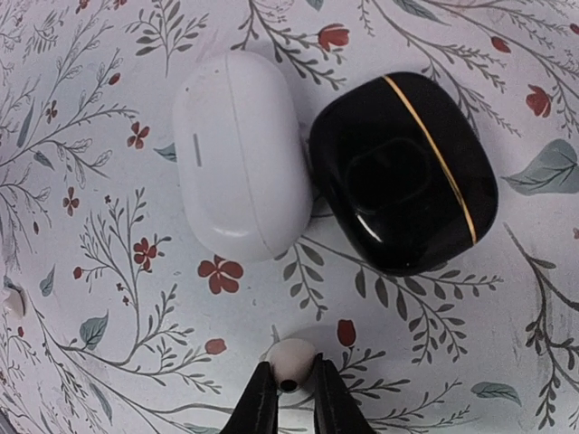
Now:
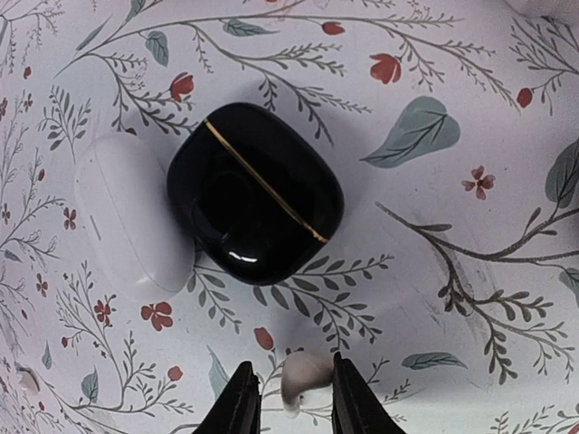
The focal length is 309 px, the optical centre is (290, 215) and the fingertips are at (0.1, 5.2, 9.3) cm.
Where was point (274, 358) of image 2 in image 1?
[348, 356]
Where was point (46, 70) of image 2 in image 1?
out of view
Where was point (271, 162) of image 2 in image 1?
[452, 147]
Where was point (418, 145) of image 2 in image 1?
[550, 182]
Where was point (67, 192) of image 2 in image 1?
[144, 105]
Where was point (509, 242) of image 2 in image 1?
out of view
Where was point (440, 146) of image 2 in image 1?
[565, 190]
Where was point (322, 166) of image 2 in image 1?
[489, 170]
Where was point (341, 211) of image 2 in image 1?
[492, 221]
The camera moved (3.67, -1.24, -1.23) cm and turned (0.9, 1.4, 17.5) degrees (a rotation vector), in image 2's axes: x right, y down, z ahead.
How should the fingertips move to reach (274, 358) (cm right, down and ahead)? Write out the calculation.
Same point in image 1: (348, 356)
Lens distortion: too large to triangulate
Depth by eye ≈ 10.7 cm
Right of the camera ≈ -0.6 cm
Down from the camera ≈ 5.3 cm
Offset = (right, down, depth) - fingertips = (-0.6, 5.3, 10.7) - (0.1, 5.2, 9.3) = (-0.7, 0.1, 1.4) cm
Between the fingers? maybe
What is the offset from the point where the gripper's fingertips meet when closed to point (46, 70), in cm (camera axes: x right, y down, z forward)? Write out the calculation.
Same point in image 1: out of view, so can't triangulate
Depth by eye ≈ 13.3 cm
Right of the camera ≈ -14.9 cm
Down from the camera ≈ -8.9 cm
Offset = (right, down, depth) - fingertips = (-14.9, -8.9, 13.3) - (0.1, 5.2, 9.3) = (-15.0, -14.1, 4.0) cm
Between the fingers? no
